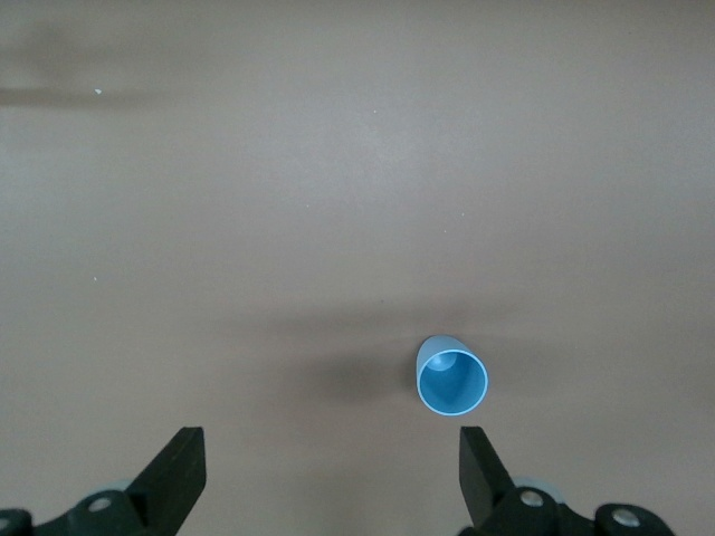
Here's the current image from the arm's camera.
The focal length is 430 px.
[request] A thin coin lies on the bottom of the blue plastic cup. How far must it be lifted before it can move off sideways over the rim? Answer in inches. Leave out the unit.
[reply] 3.7
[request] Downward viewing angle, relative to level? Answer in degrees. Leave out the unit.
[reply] 82
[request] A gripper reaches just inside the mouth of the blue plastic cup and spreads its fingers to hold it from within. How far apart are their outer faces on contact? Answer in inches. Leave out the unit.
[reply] 2.8
